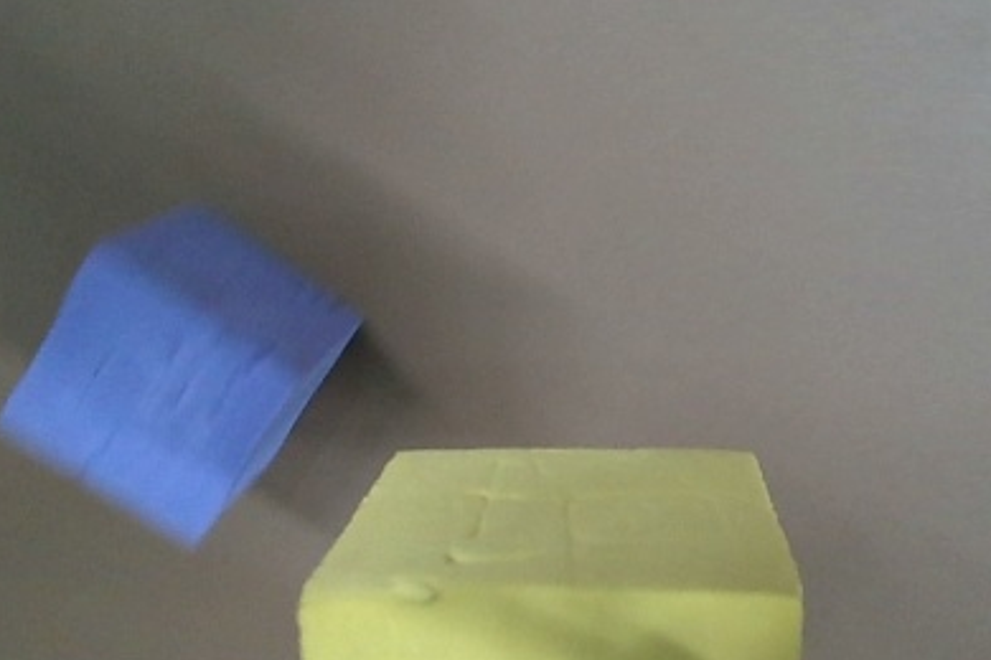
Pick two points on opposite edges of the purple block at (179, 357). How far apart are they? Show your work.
Physical size ≈ 8.2 cm
Endpoints: (93, 488), (256, 243)
Size in pixels = sqrt((256 - 93)^2 + (488 - 243)^2) = 294 px
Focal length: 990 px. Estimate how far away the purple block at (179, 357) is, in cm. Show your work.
Distance from the camera = focal length * physical size / size in pixels = 990 * 8.2 / 294 = 27.6 cm
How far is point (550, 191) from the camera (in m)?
0.294
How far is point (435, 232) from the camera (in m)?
0.299
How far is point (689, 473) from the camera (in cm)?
16.4
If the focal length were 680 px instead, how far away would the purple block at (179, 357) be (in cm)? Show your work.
Distance from the camera = focal length * physical size / size in pixels = 680 * 8.2 / 294 = 19.0 cm
